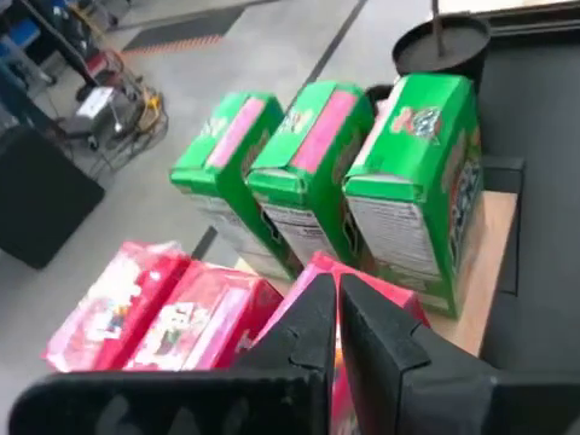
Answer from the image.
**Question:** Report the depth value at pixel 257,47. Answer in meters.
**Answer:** 2.786

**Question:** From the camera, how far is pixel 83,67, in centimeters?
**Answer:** 303.6

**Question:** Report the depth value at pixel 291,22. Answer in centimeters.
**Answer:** 281.4

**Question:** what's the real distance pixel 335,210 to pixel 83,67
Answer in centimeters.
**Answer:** 345.3

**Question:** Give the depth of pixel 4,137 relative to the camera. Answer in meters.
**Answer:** 2.041

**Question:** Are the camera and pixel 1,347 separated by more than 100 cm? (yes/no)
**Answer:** yes

